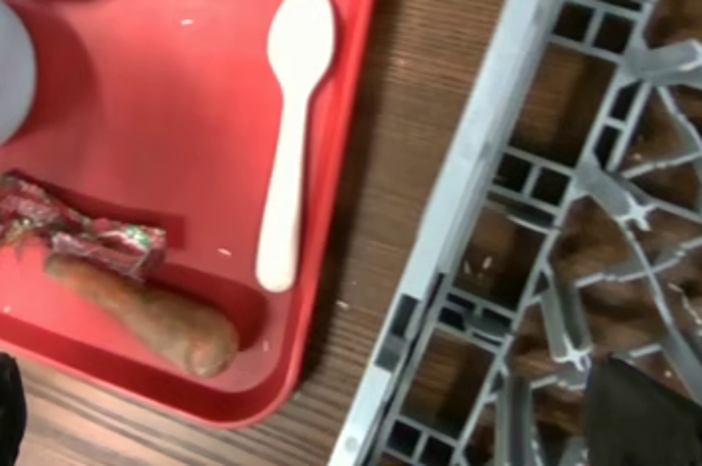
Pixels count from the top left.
the red tray @ <143, 141> depth value = 14.3 inches
sideways offset of the red tray @ <143, 141> from fingertips = Left by 3.6 inches
